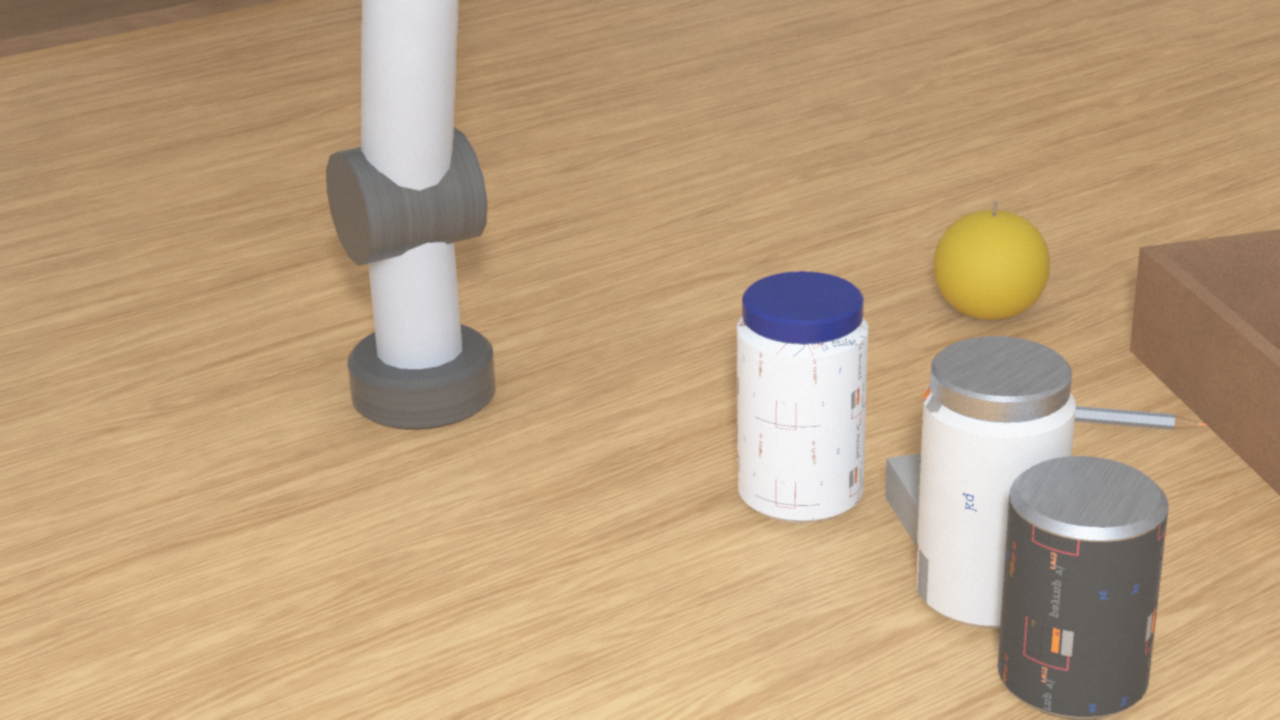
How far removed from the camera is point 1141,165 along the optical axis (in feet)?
5.193

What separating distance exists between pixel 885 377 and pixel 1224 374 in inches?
8.46

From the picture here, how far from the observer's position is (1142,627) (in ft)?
3.048

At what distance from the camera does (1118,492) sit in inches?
36.41

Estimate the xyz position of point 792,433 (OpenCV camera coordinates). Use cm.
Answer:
(8.5, 4.1, 108.1)

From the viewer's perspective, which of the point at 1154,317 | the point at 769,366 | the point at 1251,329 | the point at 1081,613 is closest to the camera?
the point at 1081,613

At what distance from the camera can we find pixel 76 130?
1.726m

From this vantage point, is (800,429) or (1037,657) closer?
(1037,657)

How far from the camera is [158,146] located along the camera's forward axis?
66.33 inches

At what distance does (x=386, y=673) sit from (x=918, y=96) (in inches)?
36.43

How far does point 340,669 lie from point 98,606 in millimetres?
154

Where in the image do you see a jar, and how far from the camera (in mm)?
(801, 396), 1070 mm

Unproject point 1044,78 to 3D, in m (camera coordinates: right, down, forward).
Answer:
(0.368, -0.256, 1.777)

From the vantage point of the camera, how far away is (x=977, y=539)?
988mm

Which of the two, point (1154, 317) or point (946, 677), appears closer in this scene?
point (946, 677)

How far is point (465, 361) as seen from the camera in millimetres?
1230

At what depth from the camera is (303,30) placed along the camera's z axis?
6.455 feet

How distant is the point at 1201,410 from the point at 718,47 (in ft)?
2.629
